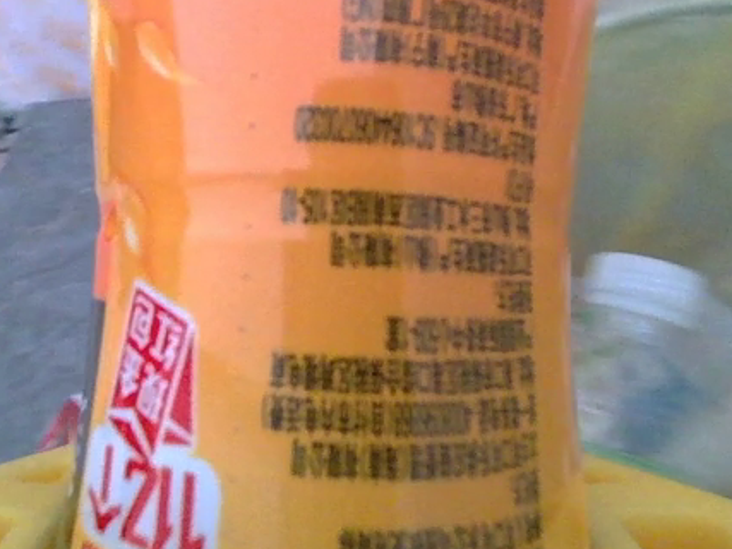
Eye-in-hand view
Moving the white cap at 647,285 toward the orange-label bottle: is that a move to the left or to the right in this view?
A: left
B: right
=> A
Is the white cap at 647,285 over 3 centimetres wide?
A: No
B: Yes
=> A
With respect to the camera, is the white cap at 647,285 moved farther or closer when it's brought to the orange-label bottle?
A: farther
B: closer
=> B
